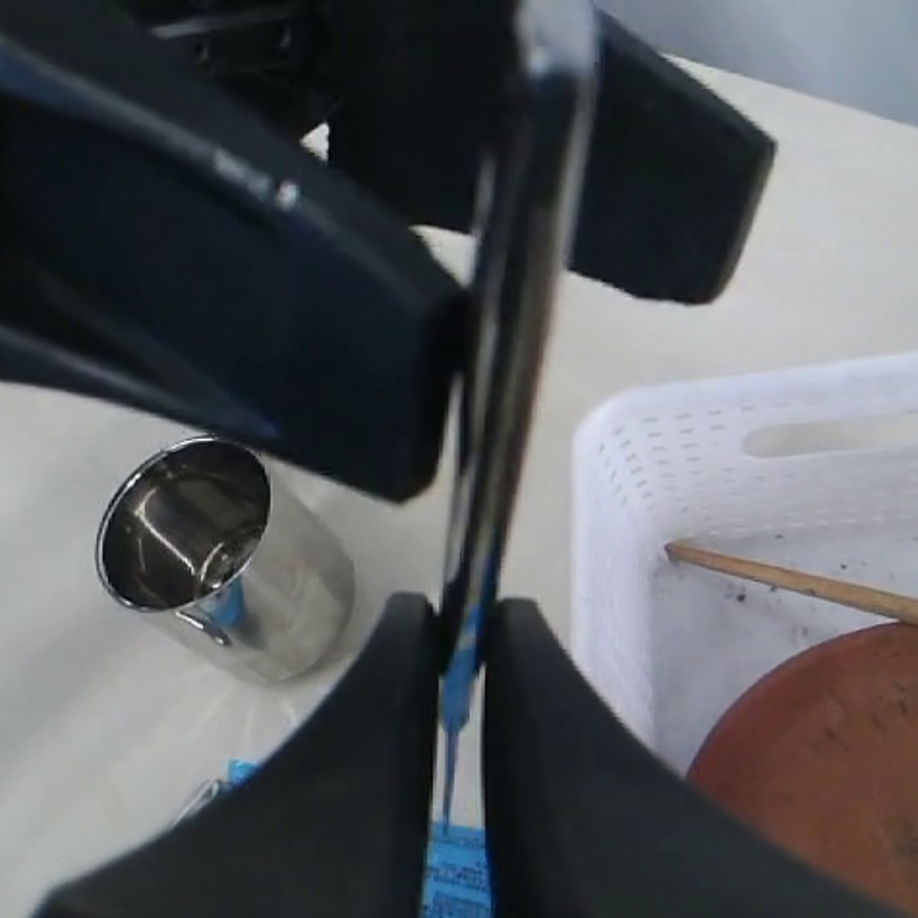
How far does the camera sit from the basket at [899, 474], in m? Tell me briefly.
Relative to the camera, the basket at [899, 474] sits at a depth of 0.297 m.
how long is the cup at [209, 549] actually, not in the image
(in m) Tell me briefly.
At full length, the cup at [209, 549] measures close to 0.096 m.
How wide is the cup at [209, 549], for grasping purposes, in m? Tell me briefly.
To grasp the cup at [209, 549], the gripper must open about 0.062 m.
